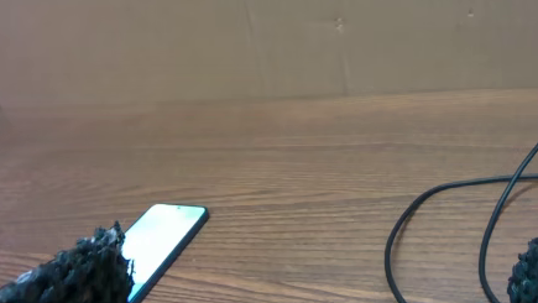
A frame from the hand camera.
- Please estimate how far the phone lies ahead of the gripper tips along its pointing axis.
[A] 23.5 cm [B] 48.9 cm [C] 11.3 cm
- A
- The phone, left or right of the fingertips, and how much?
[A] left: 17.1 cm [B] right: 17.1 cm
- A
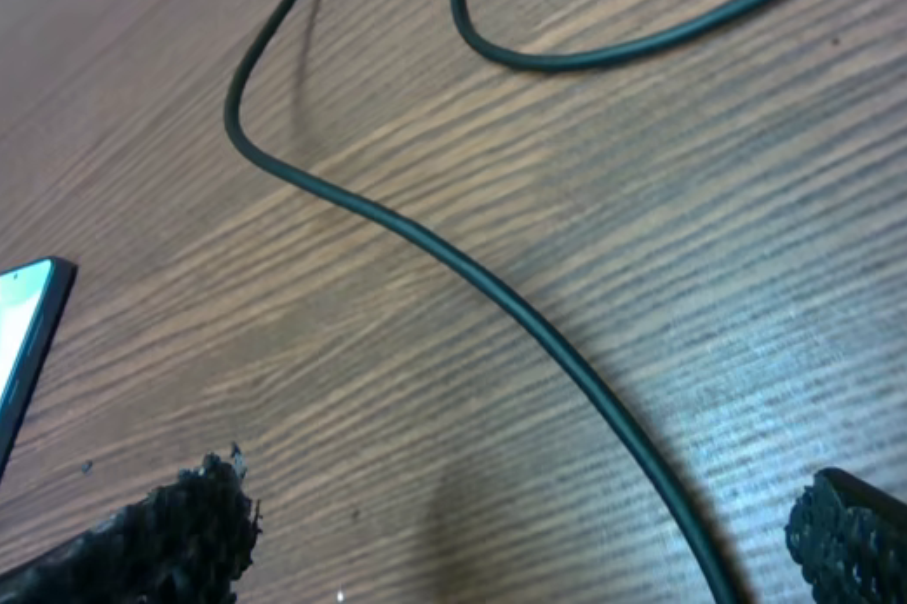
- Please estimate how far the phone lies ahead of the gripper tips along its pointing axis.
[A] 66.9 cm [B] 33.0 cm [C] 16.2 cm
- C
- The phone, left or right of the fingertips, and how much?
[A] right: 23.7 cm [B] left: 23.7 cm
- B
